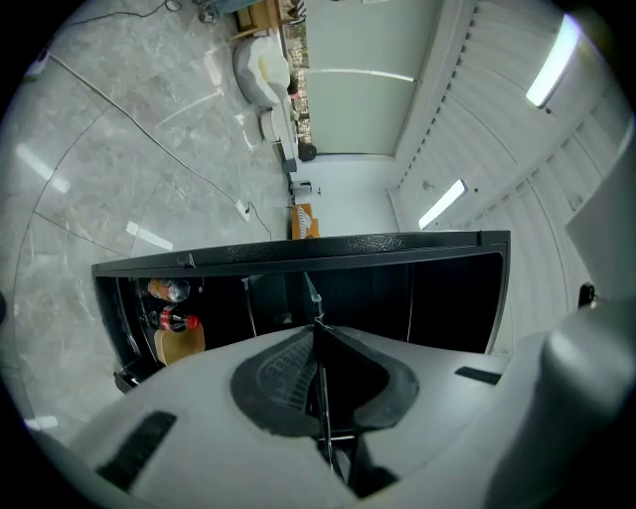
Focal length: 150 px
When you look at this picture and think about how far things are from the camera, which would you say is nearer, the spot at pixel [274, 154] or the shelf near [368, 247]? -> The shelf near [368, 247]
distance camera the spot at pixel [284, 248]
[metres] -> 0.152 metres
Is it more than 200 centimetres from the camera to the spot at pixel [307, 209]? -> Yep
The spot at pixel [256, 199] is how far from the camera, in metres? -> 1.567 metres
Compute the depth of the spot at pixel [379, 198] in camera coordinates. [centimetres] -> 361.3 centimetres
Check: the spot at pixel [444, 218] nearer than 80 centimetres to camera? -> Nope
